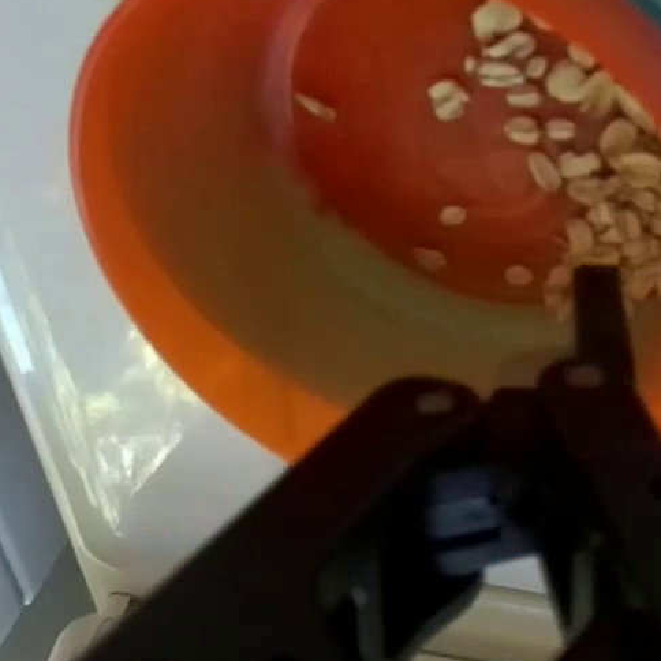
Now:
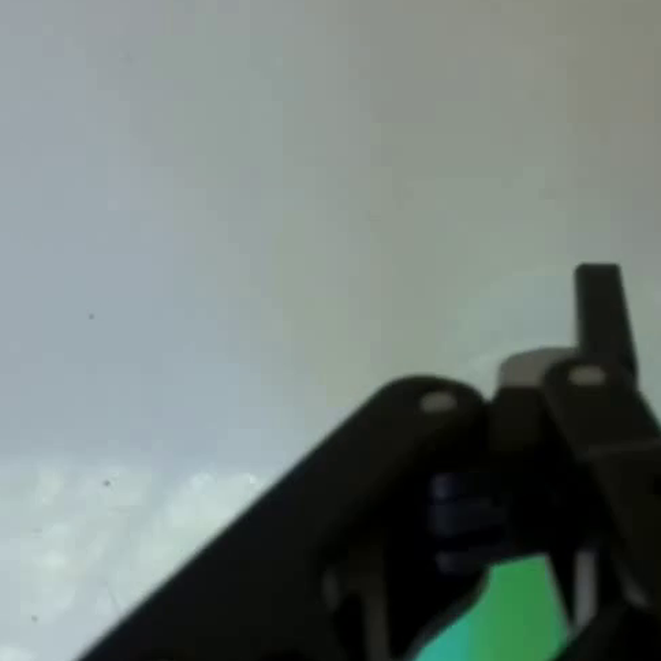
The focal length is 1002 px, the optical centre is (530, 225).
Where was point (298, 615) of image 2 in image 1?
on the gripper
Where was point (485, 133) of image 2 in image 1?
out of view
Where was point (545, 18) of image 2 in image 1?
out of view
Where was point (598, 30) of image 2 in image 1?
out of view
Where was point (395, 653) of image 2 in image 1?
on the gripper
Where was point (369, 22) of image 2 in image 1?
out of view
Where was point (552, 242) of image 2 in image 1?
out of view
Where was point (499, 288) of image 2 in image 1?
out of view
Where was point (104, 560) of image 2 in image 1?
out of view
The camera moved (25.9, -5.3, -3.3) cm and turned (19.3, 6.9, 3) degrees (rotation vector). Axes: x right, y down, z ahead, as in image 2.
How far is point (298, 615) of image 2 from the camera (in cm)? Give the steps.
Match in image 1: it moves with the camera, so can't triangulate
Estimated depth ~ 8.7 cm
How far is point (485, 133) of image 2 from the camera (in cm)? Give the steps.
Match in image 1: out of view, so can't triangulate
Estimated depth ~ 19.5 cm
